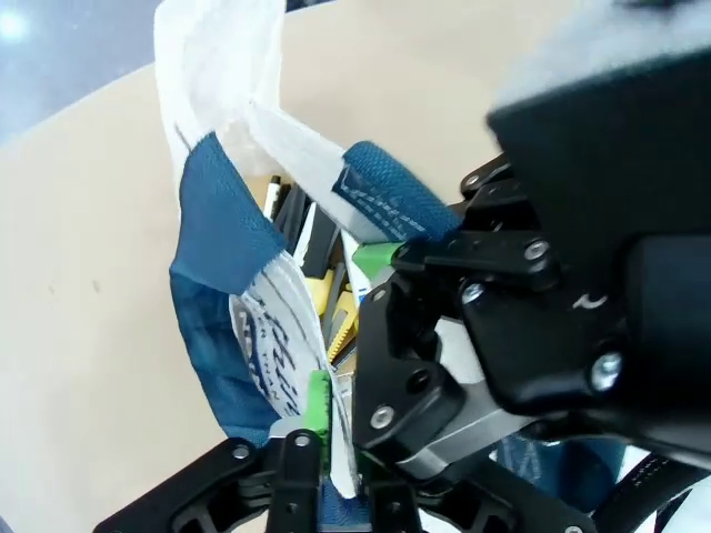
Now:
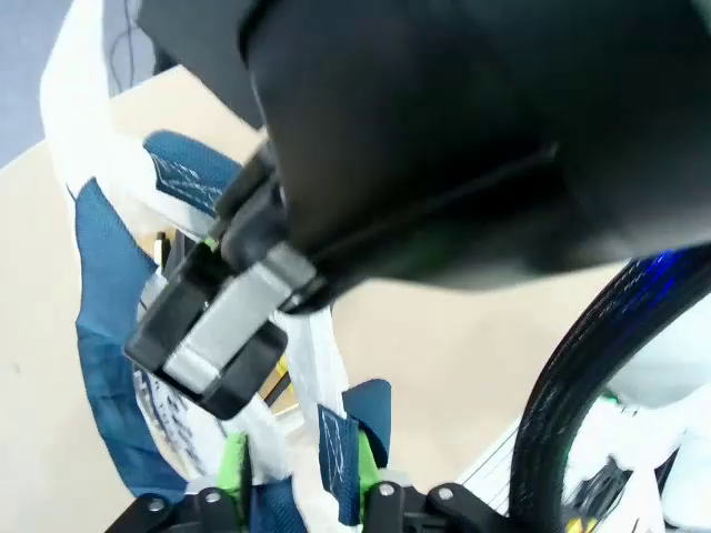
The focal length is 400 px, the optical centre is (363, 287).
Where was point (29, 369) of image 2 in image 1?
[53, 329]
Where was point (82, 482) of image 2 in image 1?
[86, 447]
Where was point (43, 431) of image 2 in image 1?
[56, 392]
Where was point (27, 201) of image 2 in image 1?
[81, 162]
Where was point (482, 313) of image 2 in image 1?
hidden
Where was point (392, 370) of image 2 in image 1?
hidden
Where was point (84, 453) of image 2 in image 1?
[95, 420]
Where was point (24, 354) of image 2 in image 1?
[51, 314]
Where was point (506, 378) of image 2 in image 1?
hidden
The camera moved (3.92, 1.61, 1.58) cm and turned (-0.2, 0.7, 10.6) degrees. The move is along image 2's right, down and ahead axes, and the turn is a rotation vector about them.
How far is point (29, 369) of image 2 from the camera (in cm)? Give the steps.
Match in image 1: (53, 329)
Lens distortion: too large to triangulate
Depth by eye: about 32.5 cm
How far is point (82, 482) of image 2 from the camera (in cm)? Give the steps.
Match in image 1: (86, 447)
Lens distortion: too large to triangulate
Depth by eye: about 34.8 cm
